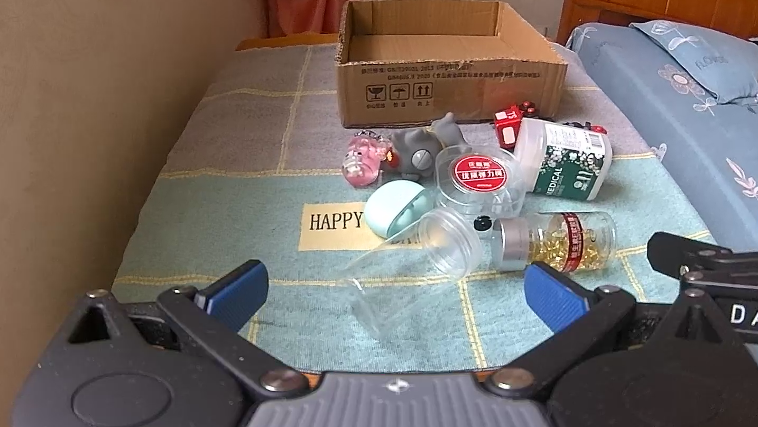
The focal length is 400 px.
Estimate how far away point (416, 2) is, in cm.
57.5
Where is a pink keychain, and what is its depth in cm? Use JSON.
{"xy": [368, 148], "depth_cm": 35.7}
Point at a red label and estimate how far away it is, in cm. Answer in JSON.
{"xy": [476, 172], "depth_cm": 31.8}
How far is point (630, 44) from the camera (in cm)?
96.7
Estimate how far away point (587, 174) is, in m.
0.32
